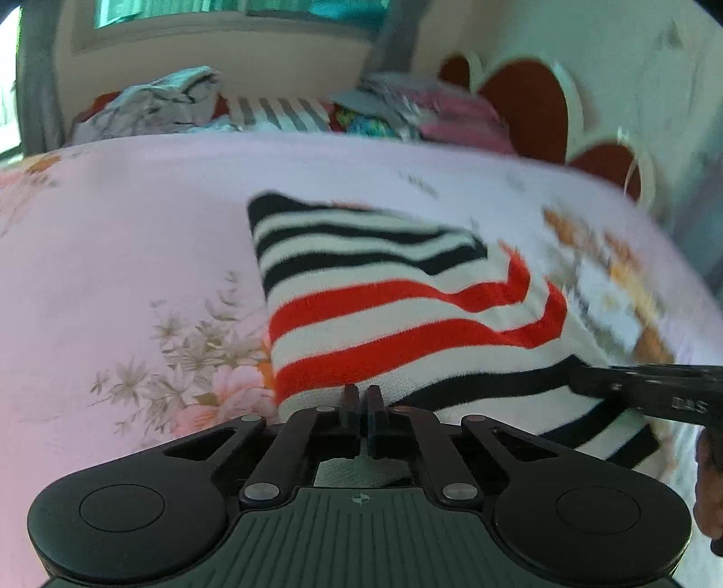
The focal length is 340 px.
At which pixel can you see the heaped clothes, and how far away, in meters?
(154, 109), 0.839 meters

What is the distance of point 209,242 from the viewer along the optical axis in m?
0.25

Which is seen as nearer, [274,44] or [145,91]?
[145,91]

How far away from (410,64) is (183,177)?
1.79 meters

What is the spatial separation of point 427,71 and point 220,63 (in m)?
1.15

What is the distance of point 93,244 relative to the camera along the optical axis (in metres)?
0.21

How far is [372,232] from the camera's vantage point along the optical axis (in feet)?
0.80

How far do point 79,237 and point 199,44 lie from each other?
1.55 meters

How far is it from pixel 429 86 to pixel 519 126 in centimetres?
50.9

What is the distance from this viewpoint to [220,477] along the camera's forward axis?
65mm

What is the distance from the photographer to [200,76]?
3.162ft

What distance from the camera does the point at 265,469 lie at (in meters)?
0.07

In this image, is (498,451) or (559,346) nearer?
(498,451)

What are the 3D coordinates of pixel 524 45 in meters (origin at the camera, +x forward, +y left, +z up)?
(1.087, -0.775, 1.280)

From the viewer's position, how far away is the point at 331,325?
0.551ft

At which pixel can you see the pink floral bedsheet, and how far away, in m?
(136, 235), 0.231 m

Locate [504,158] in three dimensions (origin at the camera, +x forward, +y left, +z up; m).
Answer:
(0.594, -0.292, 0.317)

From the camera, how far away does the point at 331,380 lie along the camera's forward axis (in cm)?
14.9

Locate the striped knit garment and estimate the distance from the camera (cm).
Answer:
[384,308], 18.0 cm

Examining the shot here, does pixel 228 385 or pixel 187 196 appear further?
pixel 187 196
